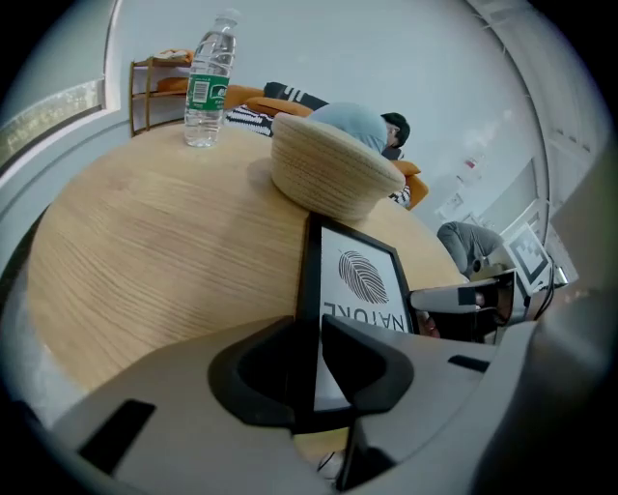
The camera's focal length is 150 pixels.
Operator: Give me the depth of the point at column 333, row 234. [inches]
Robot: It's about 6.7 in away.
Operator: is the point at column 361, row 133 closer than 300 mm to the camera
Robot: No
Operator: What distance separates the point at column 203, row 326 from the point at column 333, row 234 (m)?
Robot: Straight line: 0.152 m.
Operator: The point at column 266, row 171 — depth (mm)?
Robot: Looks like 227 mm.
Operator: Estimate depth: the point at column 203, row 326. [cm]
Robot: The depth is 8.1 cm.
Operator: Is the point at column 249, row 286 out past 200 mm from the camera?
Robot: No
